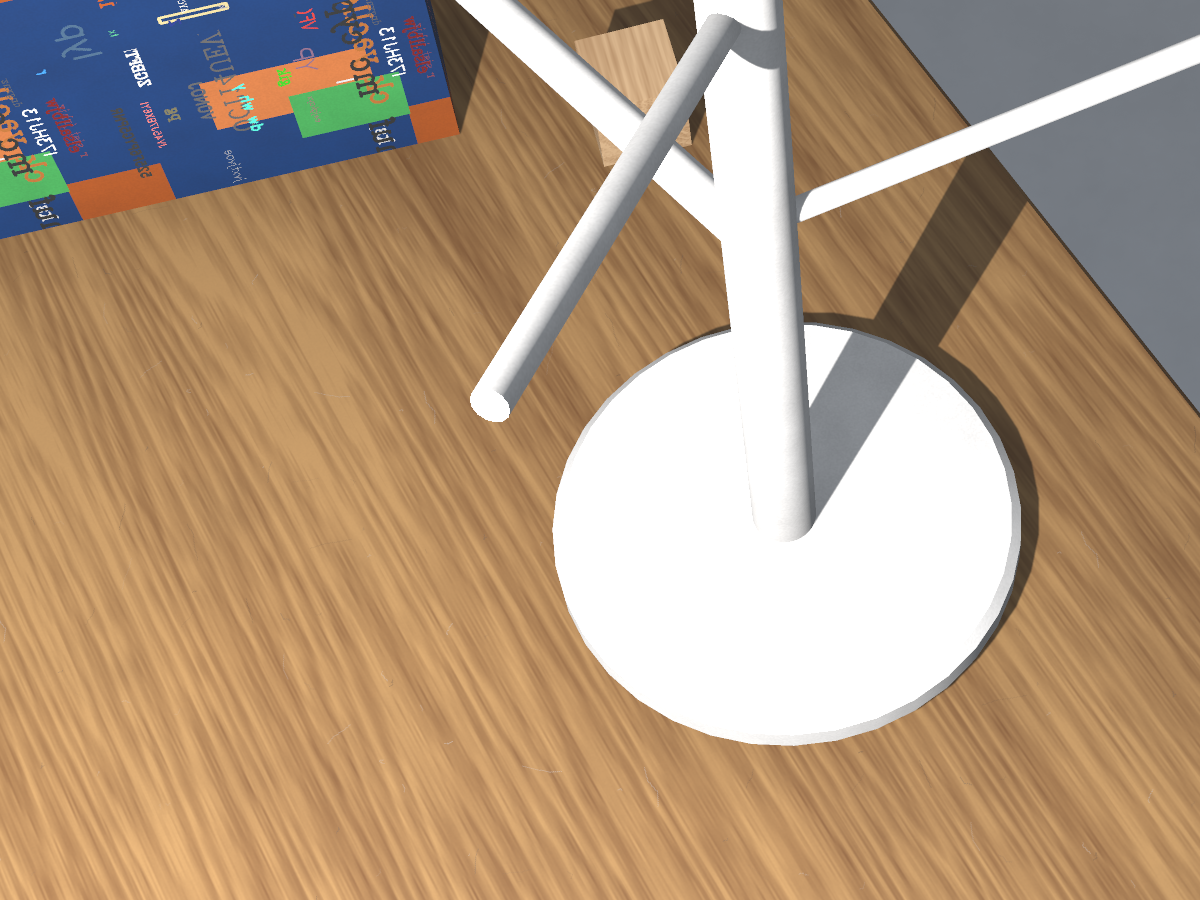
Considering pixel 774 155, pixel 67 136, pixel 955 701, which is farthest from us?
pixel 67 136

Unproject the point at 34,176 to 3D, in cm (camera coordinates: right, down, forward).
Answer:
(-19.5, -9.4, 82.7)

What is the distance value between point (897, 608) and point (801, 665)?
3.5 cm

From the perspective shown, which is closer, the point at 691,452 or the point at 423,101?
the point at 691,452

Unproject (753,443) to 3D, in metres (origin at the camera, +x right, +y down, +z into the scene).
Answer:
(0.045, -0.002, 0.696)

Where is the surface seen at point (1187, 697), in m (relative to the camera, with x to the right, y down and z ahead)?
(0.176, 0.074, 0.719)

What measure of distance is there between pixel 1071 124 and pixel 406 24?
3.824ft

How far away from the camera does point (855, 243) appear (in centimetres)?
81.3

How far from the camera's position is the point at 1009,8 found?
6.360ft

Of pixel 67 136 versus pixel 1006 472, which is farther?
pixel 67 136

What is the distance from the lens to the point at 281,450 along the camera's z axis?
2.614 ft

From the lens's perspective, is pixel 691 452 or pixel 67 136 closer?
pixel 691 452

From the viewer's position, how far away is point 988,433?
0.755 metres

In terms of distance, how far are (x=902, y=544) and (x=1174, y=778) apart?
0.107 meters

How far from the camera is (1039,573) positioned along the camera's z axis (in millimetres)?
745

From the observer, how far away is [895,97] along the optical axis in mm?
841

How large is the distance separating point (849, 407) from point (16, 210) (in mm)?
302

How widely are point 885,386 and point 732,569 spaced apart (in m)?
0.081

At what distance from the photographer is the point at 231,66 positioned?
2.622 feet

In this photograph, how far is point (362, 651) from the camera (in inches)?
29.79

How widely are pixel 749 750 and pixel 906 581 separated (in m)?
0.070

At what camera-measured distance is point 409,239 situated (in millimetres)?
834

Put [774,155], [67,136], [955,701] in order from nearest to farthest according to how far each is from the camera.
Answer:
[774,155]
[955,701]
[67,136]
